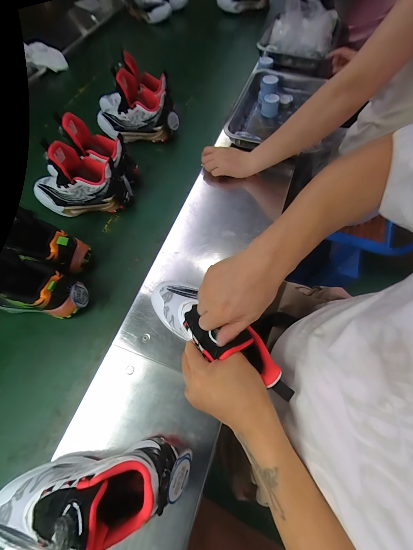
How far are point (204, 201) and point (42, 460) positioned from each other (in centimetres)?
58.8

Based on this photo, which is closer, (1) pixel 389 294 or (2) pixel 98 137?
(1) pixel 389 294

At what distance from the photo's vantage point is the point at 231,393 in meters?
0.263

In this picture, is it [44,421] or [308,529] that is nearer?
[308,529]

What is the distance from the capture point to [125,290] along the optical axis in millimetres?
497

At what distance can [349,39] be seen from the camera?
100.4 centimetres

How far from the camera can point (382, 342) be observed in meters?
0.220

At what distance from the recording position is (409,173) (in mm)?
236

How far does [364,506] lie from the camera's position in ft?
0.591

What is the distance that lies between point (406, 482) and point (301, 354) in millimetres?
160

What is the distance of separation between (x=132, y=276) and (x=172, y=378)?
0.247 m

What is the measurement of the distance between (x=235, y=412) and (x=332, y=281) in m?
0.855

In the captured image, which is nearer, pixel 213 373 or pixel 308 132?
pixel 213 373

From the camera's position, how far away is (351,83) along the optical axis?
0.375 meters

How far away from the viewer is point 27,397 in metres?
0.415

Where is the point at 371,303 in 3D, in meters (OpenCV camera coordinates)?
(0.220, 0.039, 0.292)

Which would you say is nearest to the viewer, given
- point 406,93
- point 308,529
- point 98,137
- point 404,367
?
point 404,367

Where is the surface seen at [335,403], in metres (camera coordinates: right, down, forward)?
(0.140, 0.140, 0.237)

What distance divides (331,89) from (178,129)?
0.436 m

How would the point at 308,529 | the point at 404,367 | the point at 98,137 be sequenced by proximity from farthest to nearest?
the point at 98,137
the point at 308,529
the point at 404,367

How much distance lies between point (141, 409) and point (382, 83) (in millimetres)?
701

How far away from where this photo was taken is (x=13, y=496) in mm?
284

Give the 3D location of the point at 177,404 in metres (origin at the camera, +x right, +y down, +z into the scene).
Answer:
(-0.049, 0.220, 0.372)
